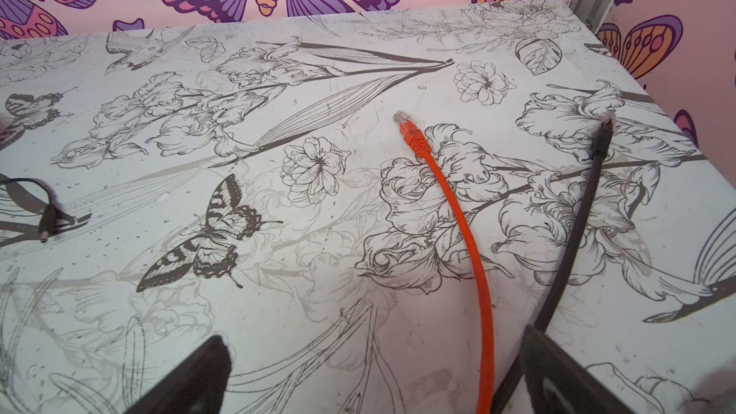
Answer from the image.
- With y growing downward, would a filter keeping objects whose y is greater than the y of the black power lead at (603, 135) keep the black plug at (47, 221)? Format: JSON
- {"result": "yes"}
- From the camera's view, to which side is the black power lead displaced from the gripper, right or left? Format: JSON
- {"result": "right"}
- Shove the black plug toward the black power lead: does it go left or right in this picture? Format: JSON
- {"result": "right"}
- For a loop over y counting up from 0 in top-left-origin pixel coordinates, which is reached first, the black power lead or the black plug? Format: JSON
- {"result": "the black power lead"}
- Want the black plug farther from the image centre? Push it from which side, right or left? Format: JSON
- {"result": "right"}
